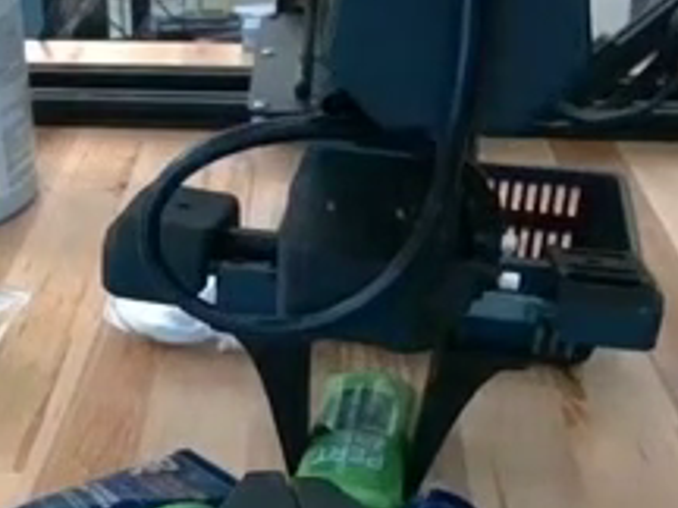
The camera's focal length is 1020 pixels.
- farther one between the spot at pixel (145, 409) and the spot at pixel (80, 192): The spot at pixel (80, 192).
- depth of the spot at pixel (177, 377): 46 cm.
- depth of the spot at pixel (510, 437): 43 cm.
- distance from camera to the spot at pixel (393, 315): 30 cm.
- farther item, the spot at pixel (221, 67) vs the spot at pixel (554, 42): The spot at pixel (221, 67).
